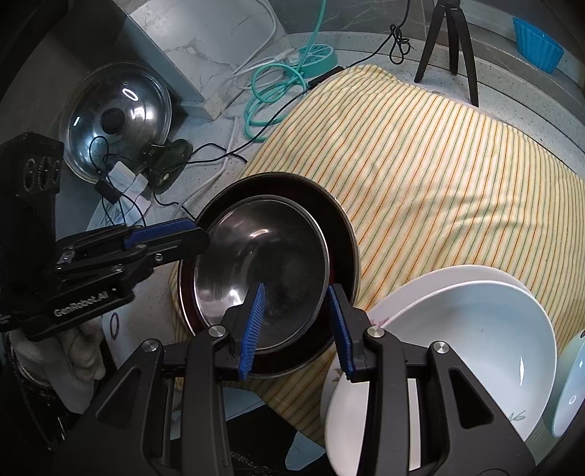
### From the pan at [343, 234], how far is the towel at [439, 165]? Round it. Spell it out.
Fifteen centimetres

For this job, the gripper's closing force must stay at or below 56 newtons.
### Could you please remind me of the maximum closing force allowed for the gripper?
The maximum closing force allowed is 56 newtons.

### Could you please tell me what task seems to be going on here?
Handling dark round cookware

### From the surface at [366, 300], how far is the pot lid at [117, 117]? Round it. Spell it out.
Fifty-six centimetres

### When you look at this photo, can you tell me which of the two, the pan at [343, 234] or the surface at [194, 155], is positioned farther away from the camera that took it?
The surface at [194, 155]

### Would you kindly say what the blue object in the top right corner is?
A small blue basket or container

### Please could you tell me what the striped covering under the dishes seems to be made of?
Fabric

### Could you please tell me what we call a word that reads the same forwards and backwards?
A word that reads the same forwards and backwards is called a palindrome.

